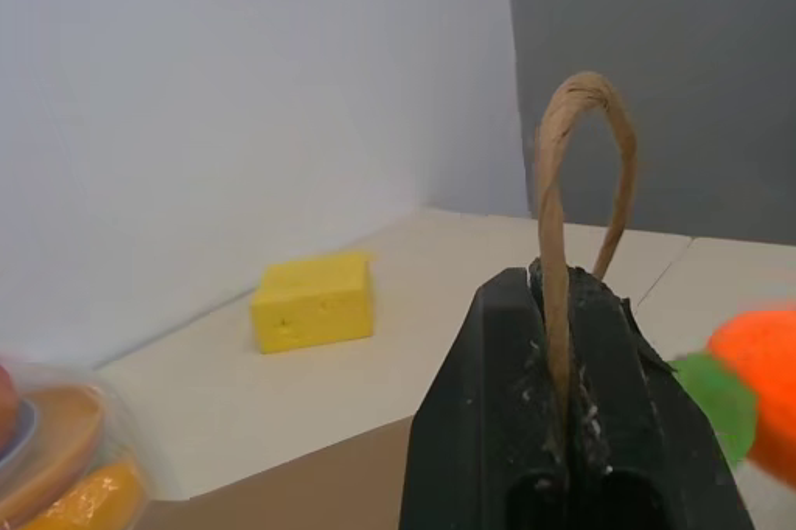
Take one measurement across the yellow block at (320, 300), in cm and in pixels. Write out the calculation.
Actual size ≈ 10.1 cm
Endpoints: (252, 312), (370, 292)
Size in the image = √((370 - 252)² + (312 - 292)²) = 120 px
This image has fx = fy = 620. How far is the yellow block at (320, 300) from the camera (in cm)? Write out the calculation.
Depth = focal length · actual size / size in the image = 620 · 10.1 / 120 = 52.2 cm
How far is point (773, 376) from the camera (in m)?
0.191
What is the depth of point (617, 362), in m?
0.066
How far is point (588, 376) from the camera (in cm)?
6.4
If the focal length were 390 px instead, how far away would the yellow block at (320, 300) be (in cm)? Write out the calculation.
Depth = focal length · actual size / size in the image = 390 · 10.1 / 120 = 32.8 cm
